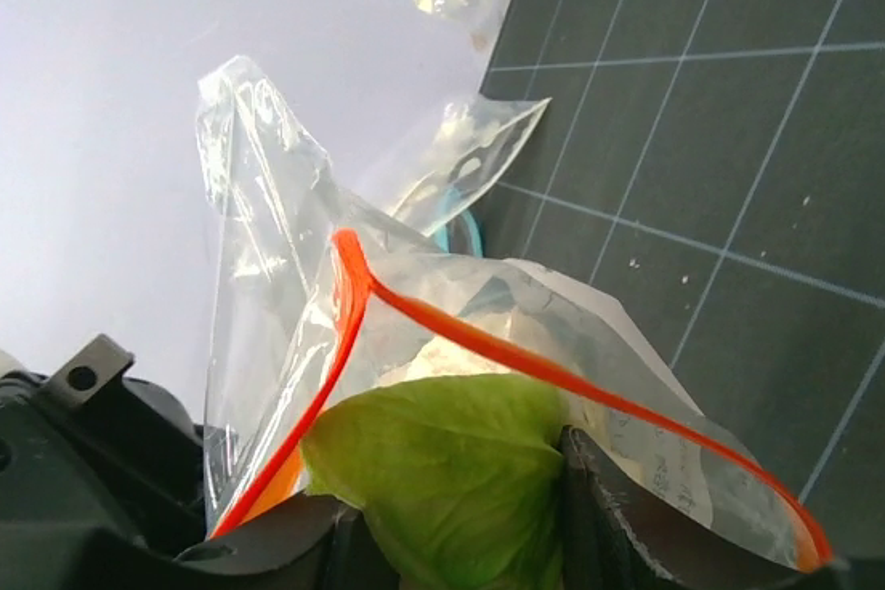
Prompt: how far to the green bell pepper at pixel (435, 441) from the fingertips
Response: 1.4 inches

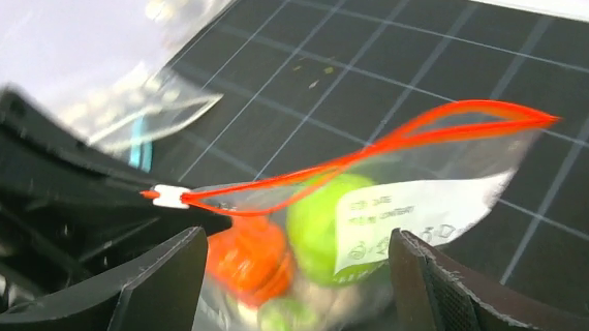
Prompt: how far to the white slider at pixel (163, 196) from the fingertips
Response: 3.6 inches

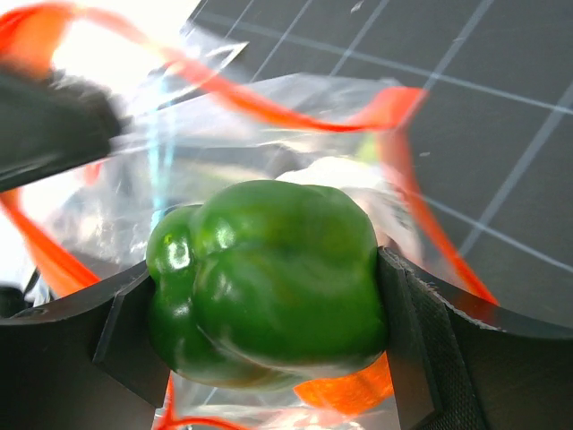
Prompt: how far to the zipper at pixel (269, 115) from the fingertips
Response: 11.2 inches

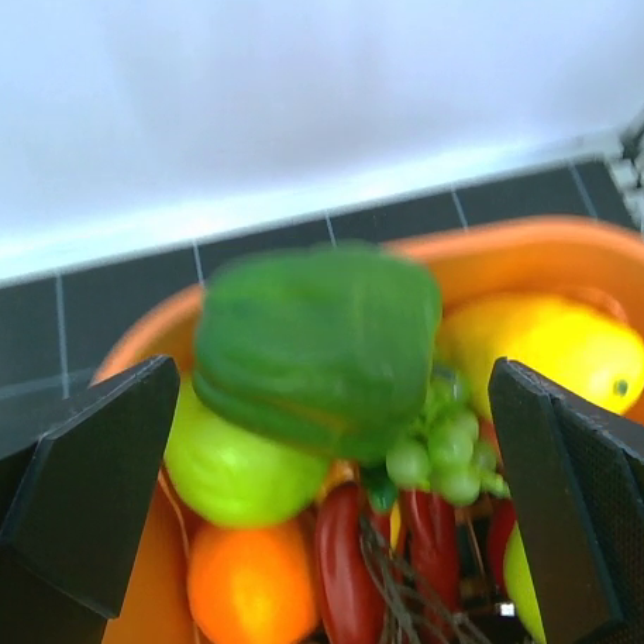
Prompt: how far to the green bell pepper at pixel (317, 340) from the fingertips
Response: 1.5 inches

